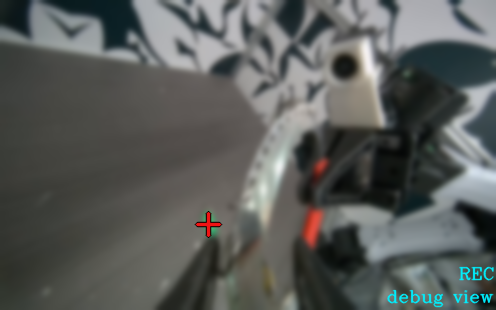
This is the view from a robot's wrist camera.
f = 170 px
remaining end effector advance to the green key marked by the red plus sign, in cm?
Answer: Around 20.6cm
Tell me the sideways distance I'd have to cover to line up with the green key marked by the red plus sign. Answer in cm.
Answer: Left by 9.5cm
